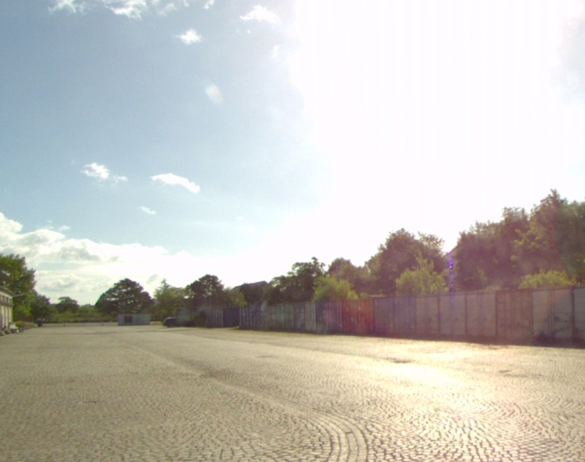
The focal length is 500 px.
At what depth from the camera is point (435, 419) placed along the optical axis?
24.3 feet

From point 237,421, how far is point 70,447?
2304mm

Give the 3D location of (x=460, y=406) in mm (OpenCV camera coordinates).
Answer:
(2883, 3026, 8150)

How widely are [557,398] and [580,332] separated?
42.5ft

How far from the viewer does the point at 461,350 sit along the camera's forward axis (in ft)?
64.7

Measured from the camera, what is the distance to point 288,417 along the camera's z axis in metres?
8.81

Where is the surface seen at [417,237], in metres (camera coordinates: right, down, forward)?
(18.13, 0.63, 72.19)

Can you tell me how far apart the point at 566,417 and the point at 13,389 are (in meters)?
12.6

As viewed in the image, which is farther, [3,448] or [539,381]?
[539,381]

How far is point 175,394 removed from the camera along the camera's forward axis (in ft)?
40.1

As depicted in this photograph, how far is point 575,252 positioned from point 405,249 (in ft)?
96.4

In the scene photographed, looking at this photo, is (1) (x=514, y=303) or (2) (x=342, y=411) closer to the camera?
(2) (x=342, y=411)

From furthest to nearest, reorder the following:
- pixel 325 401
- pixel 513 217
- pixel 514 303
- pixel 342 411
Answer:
pixel 513 217
pixel 514 303
pixel 325 401
pixel 342 411

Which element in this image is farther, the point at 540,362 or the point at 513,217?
the point at 513,217

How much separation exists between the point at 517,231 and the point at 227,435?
4987 cm

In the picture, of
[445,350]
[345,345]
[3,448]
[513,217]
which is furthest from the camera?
[513,217]

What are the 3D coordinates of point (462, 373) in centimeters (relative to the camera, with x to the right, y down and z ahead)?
(476, 396, 1336)

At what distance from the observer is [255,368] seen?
16946mm

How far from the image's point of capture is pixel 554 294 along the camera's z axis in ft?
66.9

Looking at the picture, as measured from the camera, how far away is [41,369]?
63.0 feet

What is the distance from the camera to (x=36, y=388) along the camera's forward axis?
1413 centimetres

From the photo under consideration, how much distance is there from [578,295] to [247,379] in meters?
14.1

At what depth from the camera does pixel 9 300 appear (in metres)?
92.3
